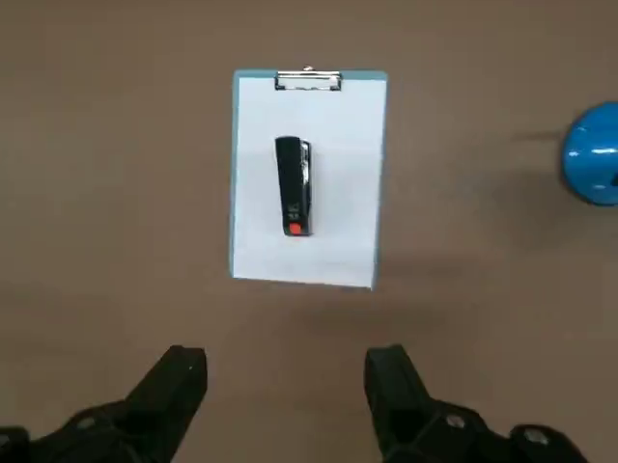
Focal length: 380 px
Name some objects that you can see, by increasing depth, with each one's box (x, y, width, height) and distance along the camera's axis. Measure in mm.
1. black stapler: [275, 136, 37, 100], 469 mm
2. blue round object: [562, 102, 56, 103], 485 mm
3. blue clipboard: [229, 68, 159, 220], 524 mm

